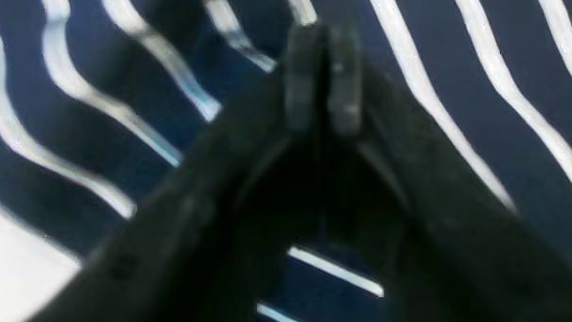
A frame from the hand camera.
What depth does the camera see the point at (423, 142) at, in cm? Looking through the camera, the point at (423, 142) is about 7.8 cm away.
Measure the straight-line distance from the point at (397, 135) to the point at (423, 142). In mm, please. Measured in 3D, the distance from the point at (397, 135) to the point at (423, 142) is 4 mm.
